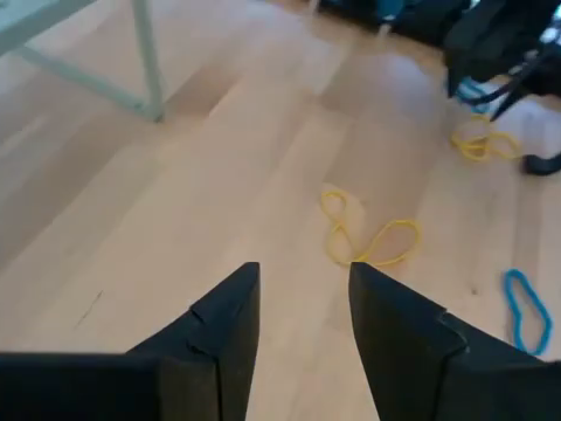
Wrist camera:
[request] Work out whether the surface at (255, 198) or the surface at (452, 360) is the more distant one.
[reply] the surface at (255, 198)
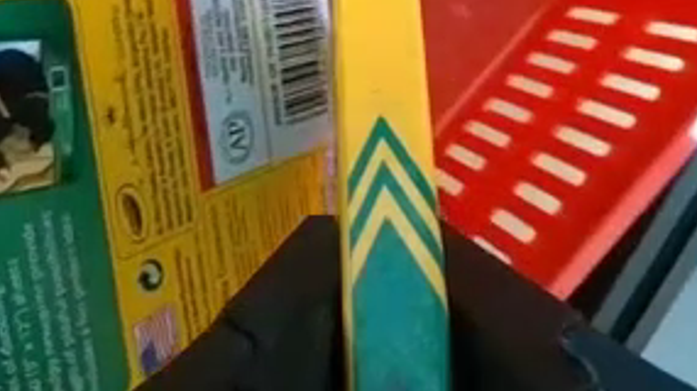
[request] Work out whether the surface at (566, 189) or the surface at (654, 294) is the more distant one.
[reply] the surface at (654, 294)
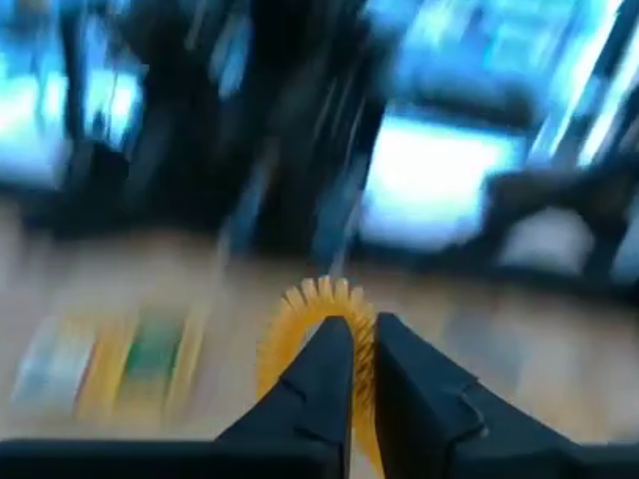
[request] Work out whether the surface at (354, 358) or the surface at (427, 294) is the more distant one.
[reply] the surface at (427, 294)
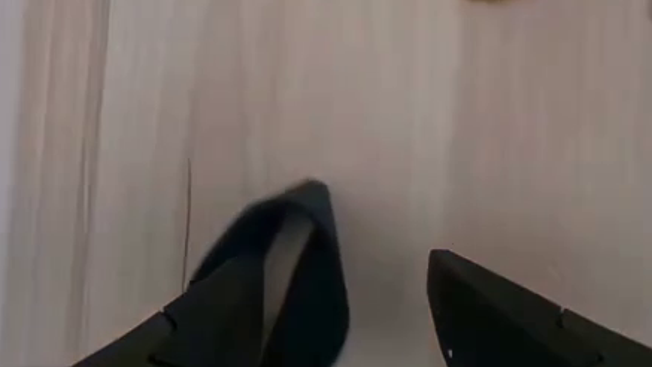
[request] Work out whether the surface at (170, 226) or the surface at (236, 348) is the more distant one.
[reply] the surface at (170, 226)
